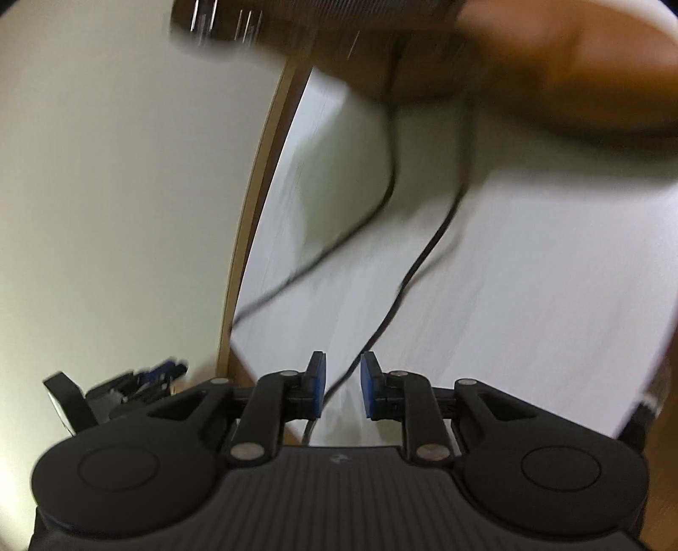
1. Which is nearer to the camera, would you say: point column 434, row 124 or point column 257, row 204? Answer in a sentence.
Of point column 434, row 124 and point column 257, row 204, the camera is closer to point column 434, row 124.
2. How far does point column 379, row 248 lie from the point of view of this shot? Answer in a sentence.
The depth of point column 379, row 248 is 25.2 centimeters.
3. which is nearer, point column 162, row 318 or point column 416, row 332
Answer in a sentence.
Weighing point column 162, row 318 against point column 416, row 332 for camera distance, the nearer is point column 416, row 332.
4. what depth is point column 580, row 254 at
Answer in a sentence.
Seen from the camera, point column 580, row 254 lies at a depth of 13.8 centimeters.
5. Roughly how far is point column 176, row 193 from point column 162, row 318 in the actual scene? Answer in a sentence.
Measured point to point, point column 176, row 193 and point column 162, row 318 are 67.3 centimeters apart.
6. how far away is point column 434, row 124 from point column 580, row 254
Answer in a sentence.
The distance separating point column 580, row 254 and point column 434, row 124 is roughly 14.6 centimeters.
7. In this picture, how far from the camera is point column 176, row 193? Answer in a sentence.
The camera is separated from point column 176, row 193 by 136.6 centimeters.
